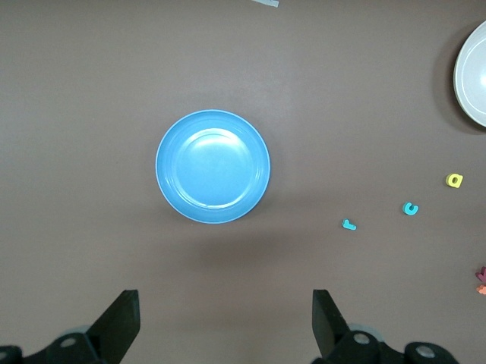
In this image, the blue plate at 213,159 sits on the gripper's left.
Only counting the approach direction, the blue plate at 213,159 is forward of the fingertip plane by 15 inches.
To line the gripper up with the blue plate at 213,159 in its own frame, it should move 2 inches to the left and 3 inches up.
